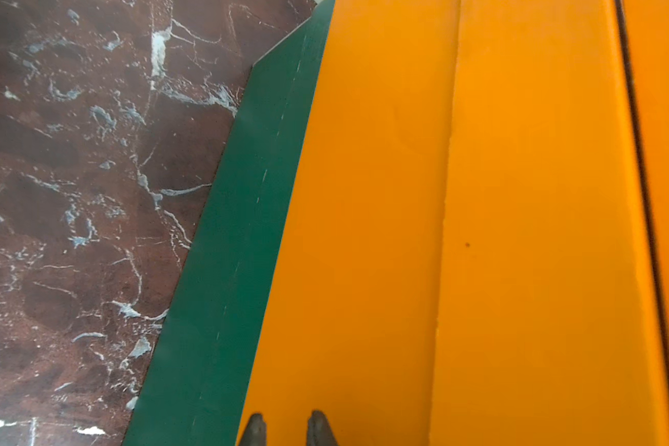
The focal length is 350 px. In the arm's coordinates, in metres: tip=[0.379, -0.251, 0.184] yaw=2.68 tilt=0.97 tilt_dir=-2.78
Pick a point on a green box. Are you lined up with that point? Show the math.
Green box: at (219, 296)
Going straight down, the gripper lands at: (97, 356)
Offset right in the picture ~ 0.041 m
Offset up in the picture ~ 0.034 m
Picture right, in the arm's axes = (cos(yaw), sin(yaw)) = (cos(2.68), sin(2.68)) = (-0.895, 0.445)
Picture up, in the arm's axes = (-sin(yaw), cos(yaw)) = (-0.445, -0.895)
Move = offset right * picture right + offset up * picture up = 0.041 * (-0.895, 0.445) + 0.034 * (-0.445, -0.895) = (-0.052, -0.012) m
Goal = tip + move = (0.379, -0.251) + (-0.052, -0.012) = (0.327, -0.263) m
Distance to move = sqrt((-0.052)**2 + (-0.012)**2) = 0.053 m
Lined up (within 0.02 m)? 0.053 >= 0.02, so no
